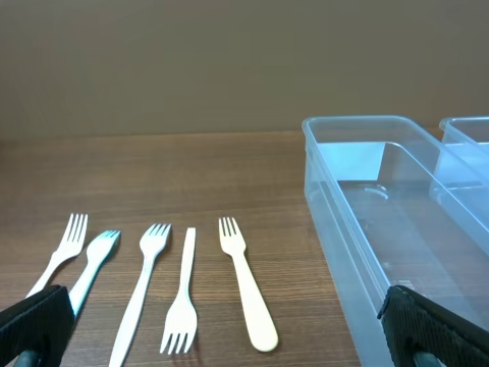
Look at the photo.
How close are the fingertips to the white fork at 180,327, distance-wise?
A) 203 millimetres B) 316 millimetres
A
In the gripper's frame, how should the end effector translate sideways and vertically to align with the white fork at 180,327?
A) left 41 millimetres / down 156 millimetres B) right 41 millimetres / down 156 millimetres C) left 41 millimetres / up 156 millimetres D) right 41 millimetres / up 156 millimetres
A
